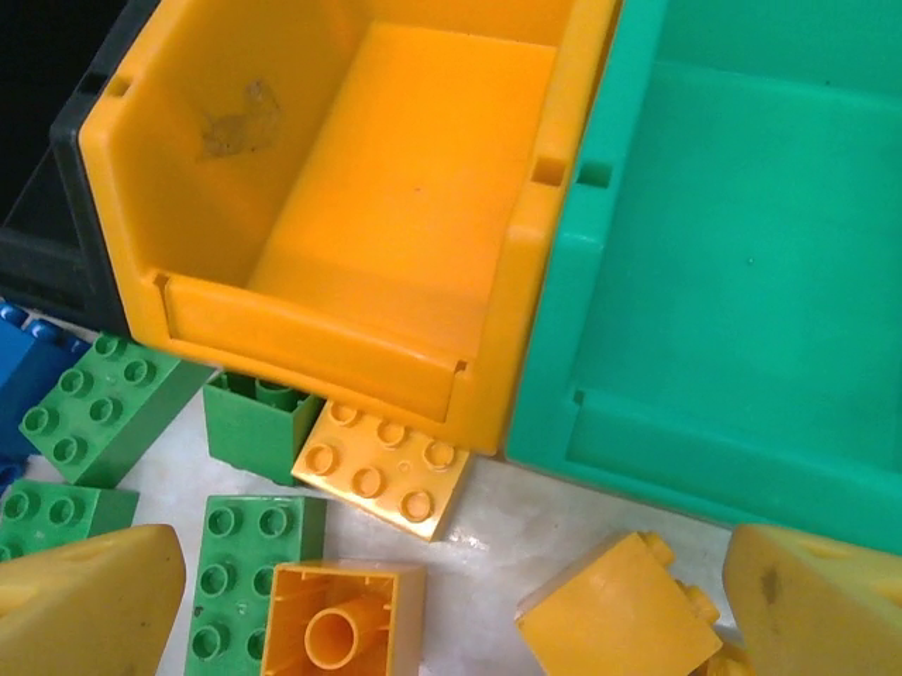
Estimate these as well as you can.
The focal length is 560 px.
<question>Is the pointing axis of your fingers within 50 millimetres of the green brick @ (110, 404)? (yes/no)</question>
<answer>No.</answer>
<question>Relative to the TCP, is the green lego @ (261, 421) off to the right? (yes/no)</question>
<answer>No.</answer>
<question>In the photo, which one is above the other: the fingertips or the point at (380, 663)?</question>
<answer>The fingertips.</answer>
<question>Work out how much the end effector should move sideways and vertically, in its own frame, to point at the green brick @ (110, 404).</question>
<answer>111 millimetres left; 23 millimetres down.</answer>
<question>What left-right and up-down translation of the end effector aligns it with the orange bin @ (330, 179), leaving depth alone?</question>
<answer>47 millimetres left; 36 millimetres up.</answer>
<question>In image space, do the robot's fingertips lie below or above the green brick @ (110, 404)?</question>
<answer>Below.</answer>
